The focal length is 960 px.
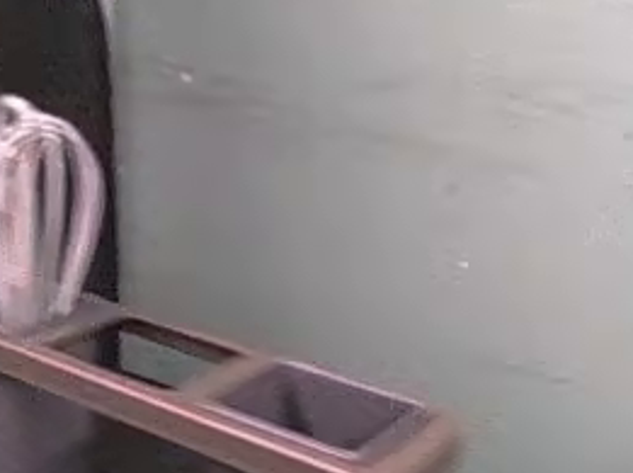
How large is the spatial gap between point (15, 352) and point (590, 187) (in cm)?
58.4

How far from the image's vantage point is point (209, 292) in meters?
1.051

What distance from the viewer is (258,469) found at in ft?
0.980

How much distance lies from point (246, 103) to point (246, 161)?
0.061 metres

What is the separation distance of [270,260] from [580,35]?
1.273 feet

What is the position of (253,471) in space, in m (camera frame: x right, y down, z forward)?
(-0.020, 0.073, 0.300)

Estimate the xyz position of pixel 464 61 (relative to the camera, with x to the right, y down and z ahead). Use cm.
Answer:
(13.0, -15.4, 84.4)

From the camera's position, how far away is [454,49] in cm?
84.6

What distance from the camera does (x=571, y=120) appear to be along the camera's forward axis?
0.811 meters

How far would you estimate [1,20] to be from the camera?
0.961 m

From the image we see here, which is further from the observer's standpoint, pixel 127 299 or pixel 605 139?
pixel 127 299

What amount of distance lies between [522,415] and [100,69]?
1.822ft

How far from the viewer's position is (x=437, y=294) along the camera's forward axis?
35.96 inches

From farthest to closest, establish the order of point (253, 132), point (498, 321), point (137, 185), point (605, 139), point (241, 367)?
1. point (137, 185)
2. point (253, 132)
3. point (498, 321)
4. point (605, 139)
5. point (241, 367)

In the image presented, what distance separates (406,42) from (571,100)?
15.8cm

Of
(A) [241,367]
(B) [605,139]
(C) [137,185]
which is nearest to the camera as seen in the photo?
(A) [241,367]

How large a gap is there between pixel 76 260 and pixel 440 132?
21.28 inches

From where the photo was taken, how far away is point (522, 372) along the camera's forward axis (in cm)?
88.9

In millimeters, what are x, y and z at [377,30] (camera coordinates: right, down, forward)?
(55, -190, 877)

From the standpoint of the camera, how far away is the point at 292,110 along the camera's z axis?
0.942 m

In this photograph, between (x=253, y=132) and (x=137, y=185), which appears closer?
(x=253, y=132)

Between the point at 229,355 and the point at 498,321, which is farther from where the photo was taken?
the point at 498,321

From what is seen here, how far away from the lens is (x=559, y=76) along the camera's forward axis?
807mm
